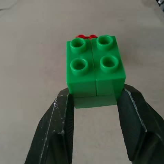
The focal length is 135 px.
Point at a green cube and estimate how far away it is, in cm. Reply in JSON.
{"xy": [92, 69], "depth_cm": 8.0}
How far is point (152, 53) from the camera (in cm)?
21.4
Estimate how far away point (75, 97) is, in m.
0.090
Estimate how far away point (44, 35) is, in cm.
25.5
